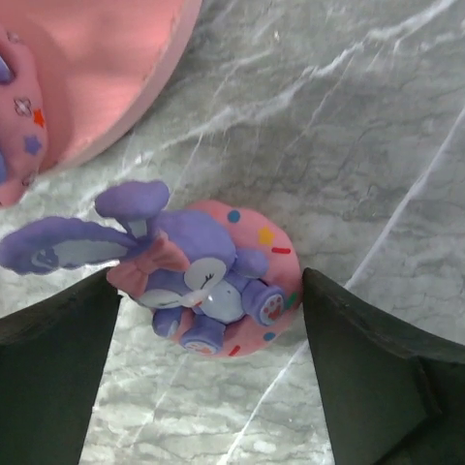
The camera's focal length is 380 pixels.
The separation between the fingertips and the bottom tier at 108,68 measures 3.2 in.
